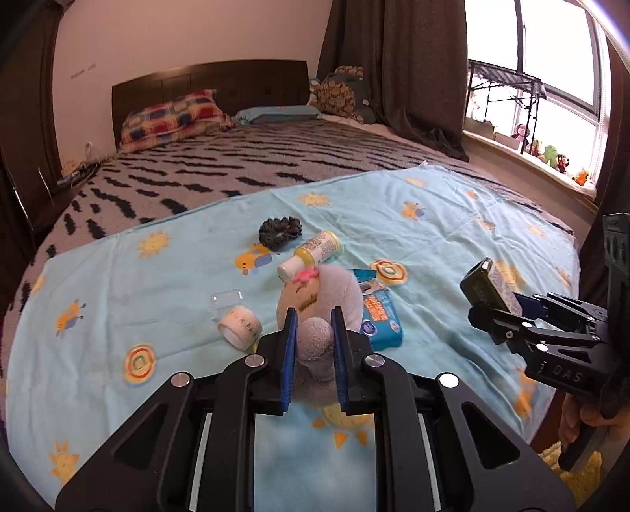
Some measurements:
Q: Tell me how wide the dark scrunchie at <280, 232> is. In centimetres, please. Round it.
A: 6
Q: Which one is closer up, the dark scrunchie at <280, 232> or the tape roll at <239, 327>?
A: tape roll
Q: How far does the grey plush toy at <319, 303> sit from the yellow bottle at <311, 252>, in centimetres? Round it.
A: 14
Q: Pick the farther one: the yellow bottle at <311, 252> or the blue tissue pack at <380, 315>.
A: yellow bottle
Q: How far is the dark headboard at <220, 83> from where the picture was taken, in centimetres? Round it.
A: 125
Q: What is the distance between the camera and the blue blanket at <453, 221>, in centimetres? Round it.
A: 38
